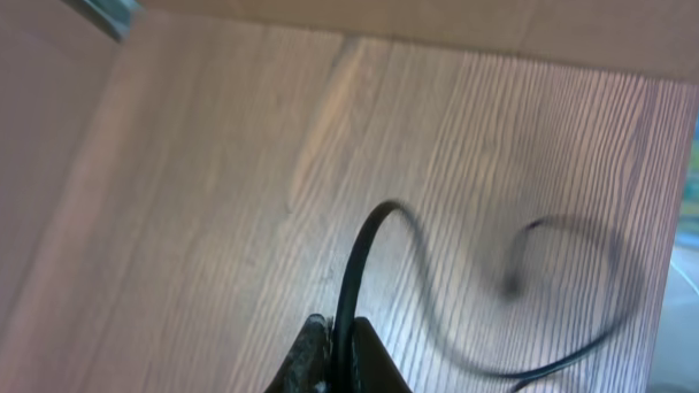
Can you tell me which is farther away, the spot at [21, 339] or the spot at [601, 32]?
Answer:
the spot at [21, 339]
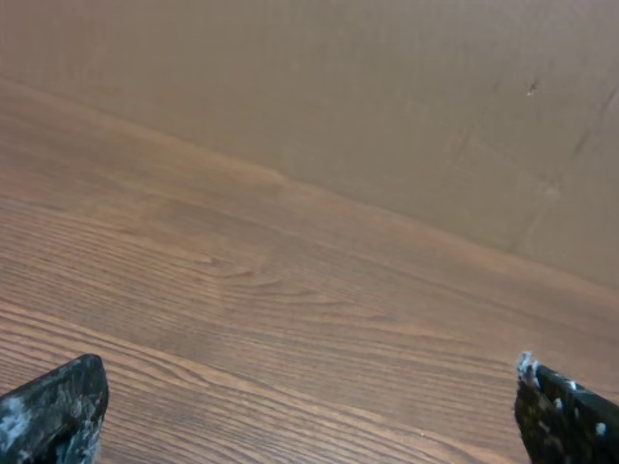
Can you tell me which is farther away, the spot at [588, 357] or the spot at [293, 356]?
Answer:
the spot at [588, 357]
